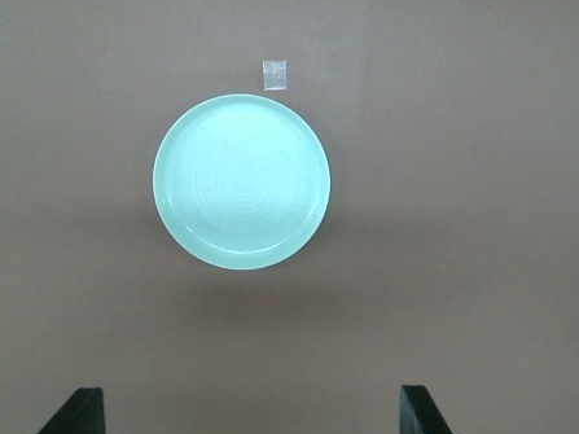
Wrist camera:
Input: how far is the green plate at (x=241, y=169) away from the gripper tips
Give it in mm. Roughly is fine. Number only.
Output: 387
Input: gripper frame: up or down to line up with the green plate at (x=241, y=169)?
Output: up
